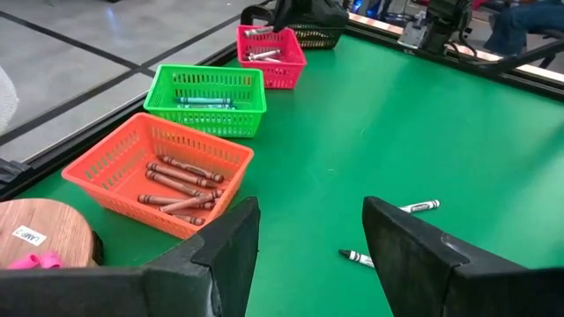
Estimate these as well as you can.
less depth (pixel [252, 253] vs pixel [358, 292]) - Pixel [252, 253].
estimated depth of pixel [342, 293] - 29.1 cm.
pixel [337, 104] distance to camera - 57.2 cm.
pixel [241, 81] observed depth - 48.6 cm.
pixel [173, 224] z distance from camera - 28.0 cm.
